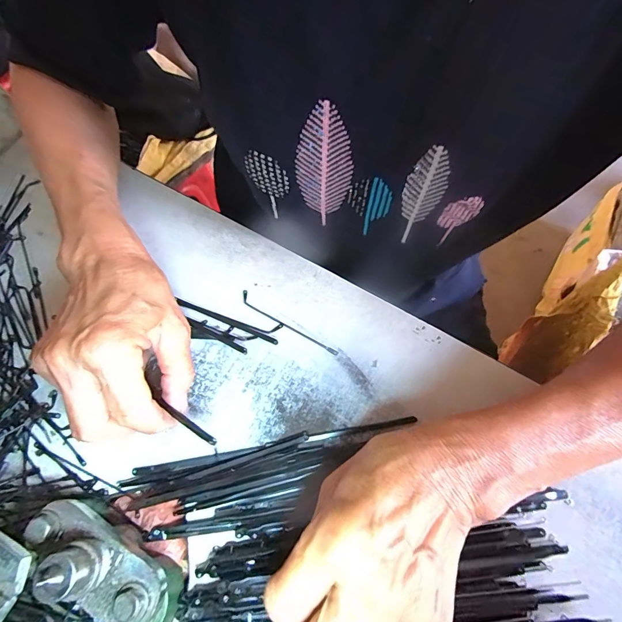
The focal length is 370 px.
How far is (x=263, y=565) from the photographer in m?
0.206

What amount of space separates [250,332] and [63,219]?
0.481 ft

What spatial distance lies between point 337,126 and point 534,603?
276mm

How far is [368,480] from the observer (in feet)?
0.569

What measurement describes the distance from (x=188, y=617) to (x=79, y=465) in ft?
0.373

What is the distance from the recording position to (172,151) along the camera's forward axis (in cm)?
65.9

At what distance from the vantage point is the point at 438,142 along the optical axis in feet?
0.630

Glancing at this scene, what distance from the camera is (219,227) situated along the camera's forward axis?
31.3cm

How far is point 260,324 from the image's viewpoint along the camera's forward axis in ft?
0.908

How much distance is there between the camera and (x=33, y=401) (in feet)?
0.833

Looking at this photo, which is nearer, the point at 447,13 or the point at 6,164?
the point at 447,13

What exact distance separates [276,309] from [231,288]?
4.0cm

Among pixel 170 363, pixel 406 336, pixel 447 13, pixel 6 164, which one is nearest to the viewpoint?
pixel 447 13

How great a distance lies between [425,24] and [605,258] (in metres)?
0.733

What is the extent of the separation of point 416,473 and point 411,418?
71 millimetres

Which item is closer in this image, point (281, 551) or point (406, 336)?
point (281, 551)

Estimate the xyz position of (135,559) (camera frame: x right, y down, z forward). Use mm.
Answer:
(-90, 127, 187)

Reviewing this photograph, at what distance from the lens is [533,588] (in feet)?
0.655

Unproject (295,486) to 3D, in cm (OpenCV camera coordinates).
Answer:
(-0.9, 10.8, 22.5)

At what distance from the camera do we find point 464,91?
0.561 ft

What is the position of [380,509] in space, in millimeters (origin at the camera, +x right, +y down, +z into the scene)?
(31, 88, 162)

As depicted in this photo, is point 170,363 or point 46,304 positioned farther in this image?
point 46,304

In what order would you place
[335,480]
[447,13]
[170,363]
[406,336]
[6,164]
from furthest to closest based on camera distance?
[6,164] → [406,336] → [170,363] → [335,480] → [447,13]
